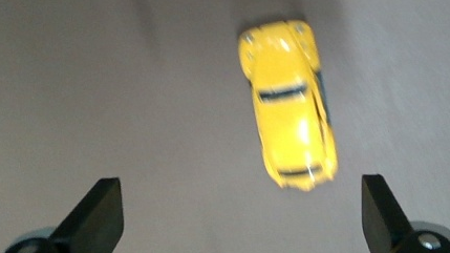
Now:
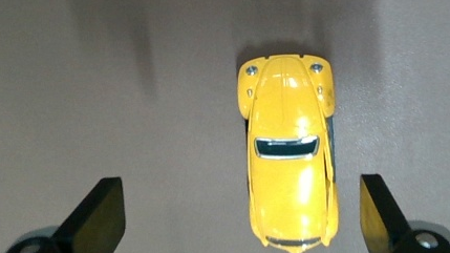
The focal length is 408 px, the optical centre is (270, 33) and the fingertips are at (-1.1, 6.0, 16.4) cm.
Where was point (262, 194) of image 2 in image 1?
[270, 134]
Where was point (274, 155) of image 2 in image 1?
[274, 101]
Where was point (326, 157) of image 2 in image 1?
[317, 99]
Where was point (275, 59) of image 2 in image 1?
[265, 26]
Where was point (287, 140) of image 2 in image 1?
[284, 87]
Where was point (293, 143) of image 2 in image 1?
[288, 89]
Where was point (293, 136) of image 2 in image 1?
[287, 83]
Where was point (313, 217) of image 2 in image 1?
[313, 148]
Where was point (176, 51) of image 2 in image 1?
[183, 31]
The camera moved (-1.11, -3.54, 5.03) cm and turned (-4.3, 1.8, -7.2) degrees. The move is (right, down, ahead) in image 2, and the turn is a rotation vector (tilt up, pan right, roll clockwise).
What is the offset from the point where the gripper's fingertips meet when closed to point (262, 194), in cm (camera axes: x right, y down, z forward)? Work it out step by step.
In image 1: (270, 134)
Lens distortion: small
Without the rotation = (270, 134) rotated by (4.3, -1.8, 7.2) degrees = (247, 101)
Shift in y = 101 - 194 = -93 px
Pixels from centre = 101 - 33 = 68 px
Depth = (focal length × move down - pixels from centre × move ahead) / shift = (408 × (-3.54) - 68 × 5.03) / (-93) = (-1444.32 - 342.04) / (-93) = -1786.36 / (-93) = 19.2 cm
Right of the camera = (x - centre x) × depth / focal length = (262 - 270) × 19.2 / 408 = -0.4 cm
Down from the camera = (y - centre y) × depth / focal length = (194 - 33) × 19.2 / 408 = 7.6 cm
Offset = (right, down, depth) - fingertips = (-0.4, 7.6, 19.2) - (-1.1, 6.0, 16.4) = (0.7, 1.6, 2.8) cm
Is that point where the fingertips would close? no
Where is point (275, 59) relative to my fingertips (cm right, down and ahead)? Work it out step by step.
In image 1: (265, 26)
Lens distortion: small
Without the rotation = (265, 26) rotated by (4.3, -1.8, 7.2) degrees = (255, -6)
Shift in y = -6 - 59 = -65 px
Pixels from centre = -6 - 33 = -39 px
Depth = (focal length × move down - pixels from centre × move ahead) / shift = (408 × (-3.54) - (-39) × 5.03) / (-65) = (-1444.32 - (-196.17)) / (-65) = -1248.15 / (-65) = 19.2 cm
Right of the camera = (x - centre x) × depth / focal length = (275 - 270) × 19.2 / 408 = 0.2 cm
Down from the camera = (y - centre y) × depth / focal length = (59 - 33) × 19.2 / 408 = 1.2 cm
Offset = (right, down, depth) - fingertips = (0.2, 1.2, 19.2) - (-1.1, 6.0, 16.4) = (1.3, -4.8, 2.8) cm
Is that point where the fingertips would close? no
